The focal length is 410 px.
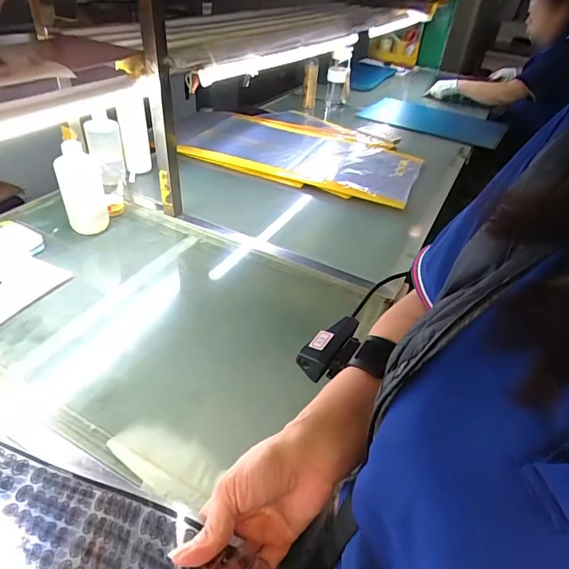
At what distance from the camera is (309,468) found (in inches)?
11.65

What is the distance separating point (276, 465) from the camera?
11.57 inches

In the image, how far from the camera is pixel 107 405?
535 millimetres

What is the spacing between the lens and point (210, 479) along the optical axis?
477 millimetres

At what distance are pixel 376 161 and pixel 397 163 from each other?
0.213 feet

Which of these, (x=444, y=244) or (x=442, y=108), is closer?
(x=444, y=244)

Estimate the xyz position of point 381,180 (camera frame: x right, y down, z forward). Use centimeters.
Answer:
(27.2, -29.2, 115.5)

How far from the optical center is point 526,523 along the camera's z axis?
161 mm

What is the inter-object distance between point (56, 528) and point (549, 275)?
475 millimetres

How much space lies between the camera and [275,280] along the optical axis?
788 millimetres

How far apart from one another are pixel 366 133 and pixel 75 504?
1415 mm

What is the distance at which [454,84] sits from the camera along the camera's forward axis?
1.96 meters

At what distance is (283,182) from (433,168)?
49.8 centimetres

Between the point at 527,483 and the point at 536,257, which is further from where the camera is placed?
the point at 536,257

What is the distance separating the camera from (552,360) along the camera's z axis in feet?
0.53

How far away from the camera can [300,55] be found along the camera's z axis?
1.18m

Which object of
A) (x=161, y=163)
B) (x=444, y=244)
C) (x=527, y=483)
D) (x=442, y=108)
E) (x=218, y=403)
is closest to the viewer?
(x=527, y=483)

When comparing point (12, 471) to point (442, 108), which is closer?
point (12, 471)

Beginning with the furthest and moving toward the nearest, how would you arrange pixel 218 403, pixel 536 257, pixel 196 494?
pixel 218 403 > pixel 196 494 > pixel 536 257

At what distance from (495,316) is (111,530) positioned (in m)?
0.37

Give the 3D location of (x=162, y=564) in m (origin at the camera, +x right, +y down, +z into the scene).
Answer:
(-0.085, 0.196, 0.288)

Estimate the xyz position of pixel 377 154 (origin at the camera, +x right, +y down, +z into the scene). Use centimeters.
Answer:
(29.2, -41.1, 129.6)

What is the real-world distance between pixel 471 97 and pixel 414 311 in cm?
191.5
